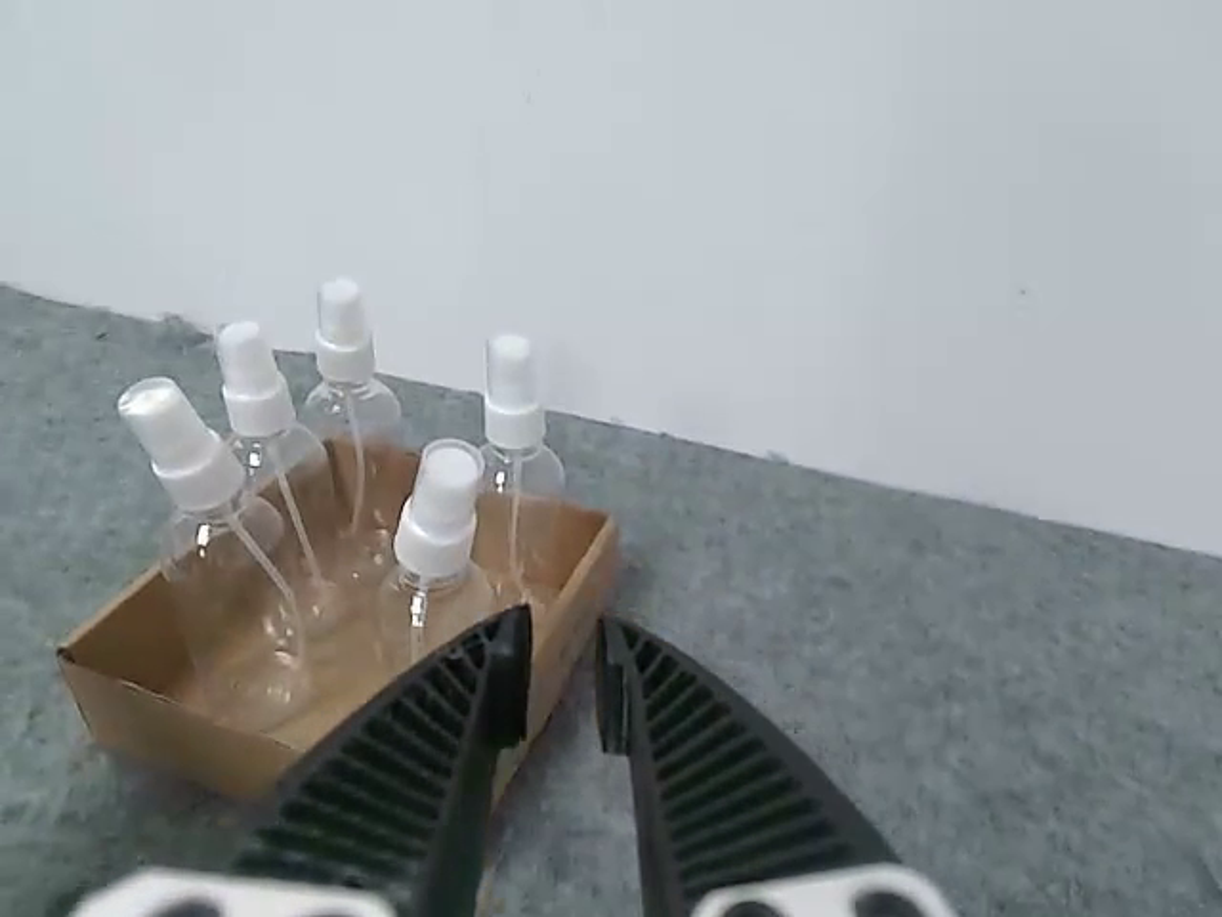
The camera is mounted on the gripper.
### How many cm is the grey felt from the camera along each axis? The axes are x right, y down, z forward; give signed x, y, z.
(16.8, 9.9, 39.3)

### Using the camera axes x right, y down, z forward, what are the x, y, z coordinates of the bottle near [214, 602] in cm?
(-15.6, 5.4, 32.6)

